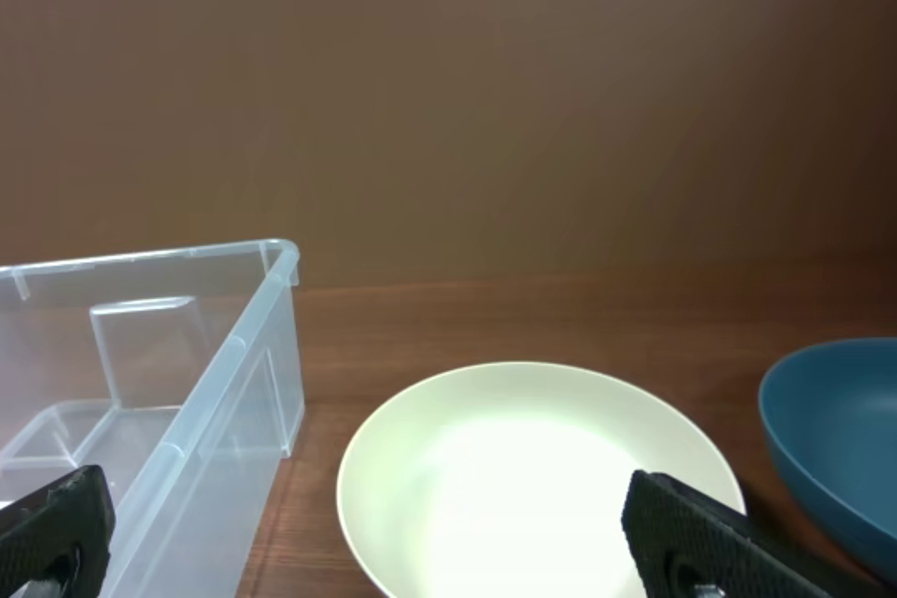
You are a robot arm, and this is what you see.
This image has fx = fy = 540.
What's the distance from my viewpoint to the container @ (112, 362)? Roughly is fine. 45 centimeters
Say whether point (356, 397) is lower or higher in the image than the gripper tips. higher
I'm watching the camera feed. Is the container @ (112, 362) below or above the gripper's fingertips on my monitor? above
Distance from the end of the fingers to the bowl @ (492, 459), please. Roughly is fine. 28 centimeters
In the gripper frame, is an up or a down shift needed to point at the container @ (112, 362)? down
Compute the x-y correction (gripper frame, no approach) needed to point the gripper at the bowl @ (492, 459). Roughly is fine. 7 centimeters to the right and 17 centimeters down
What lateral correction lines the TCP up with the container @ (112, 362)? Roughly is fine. 23 centimeters to the left
